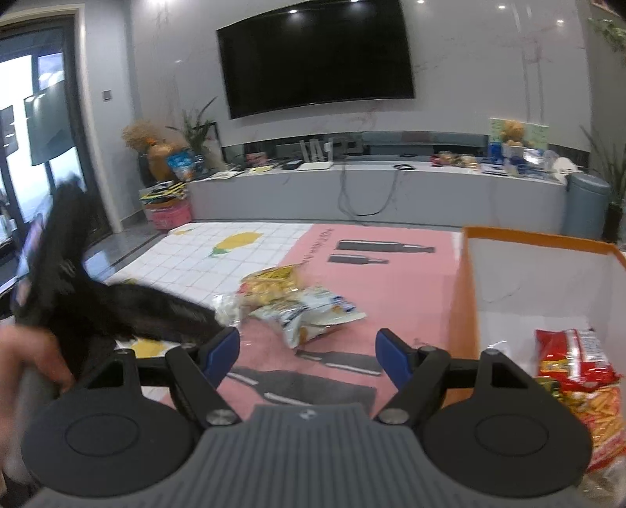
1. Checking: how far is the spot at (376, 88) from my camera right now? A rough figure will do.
Roughly 136 centimetres
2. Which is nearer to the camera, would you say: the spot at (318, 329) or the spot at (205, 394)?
The spot at (205, 394)
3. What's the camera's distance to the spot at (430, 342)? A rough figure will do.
Roughly 29 centimetres
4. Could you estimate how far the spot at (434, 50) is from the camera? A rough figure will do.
Roughly 118 centimetres
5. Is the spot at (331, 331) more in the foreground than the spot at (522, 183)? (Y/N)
Y
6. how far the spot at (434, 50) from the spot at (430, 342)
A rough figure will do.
Roughly 163 centimetres
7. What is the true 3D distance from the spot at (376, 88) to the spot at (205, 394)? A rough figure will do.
Roughly 166 centimetres
